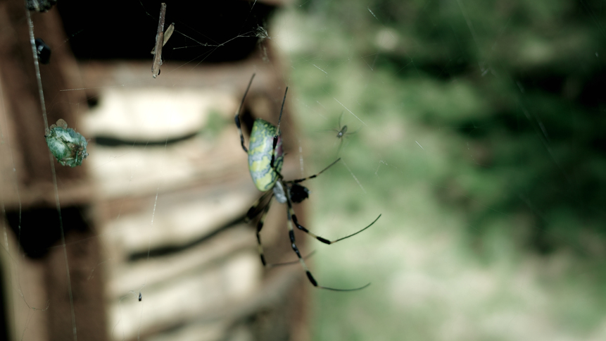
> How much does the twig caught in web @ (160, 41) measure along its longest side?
about 17 mm
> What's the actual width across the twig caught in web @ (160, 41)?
about 3 mm
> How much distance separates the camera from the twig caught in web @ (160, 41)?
about 103 mm
